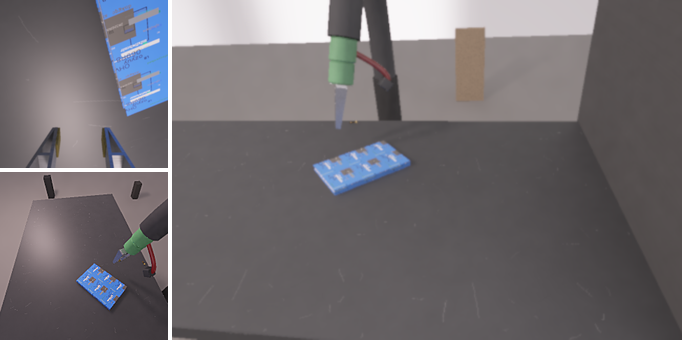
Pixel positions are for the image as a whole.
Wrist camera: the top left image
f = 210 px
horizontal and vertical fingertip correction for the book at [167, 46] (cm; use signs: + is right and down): [+7.4, -3.6]
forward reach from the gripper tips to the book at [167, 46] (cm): 6.5
